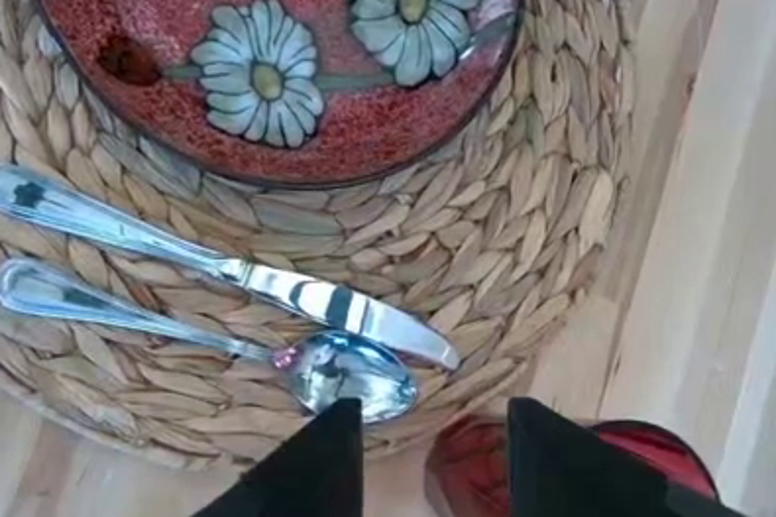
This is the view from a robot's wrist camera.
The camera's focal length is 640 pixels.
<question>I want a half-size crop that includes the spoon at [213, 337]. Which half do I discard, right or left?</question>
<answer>Right</answer>
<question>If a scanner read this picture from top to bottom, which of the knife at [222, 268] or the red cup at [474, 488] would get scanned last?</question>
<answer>The red cup</answer>
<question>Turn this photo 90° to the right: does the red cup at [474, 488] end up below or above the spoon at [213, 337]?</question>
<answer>Below</answer>
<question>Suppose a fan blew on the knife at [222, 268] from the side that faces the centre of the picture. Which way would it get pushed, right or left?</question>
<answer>Left</answer>
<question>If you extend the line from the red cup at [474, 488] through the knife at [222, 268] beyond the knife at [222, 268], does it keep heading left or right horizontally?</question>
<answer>Left</answer>
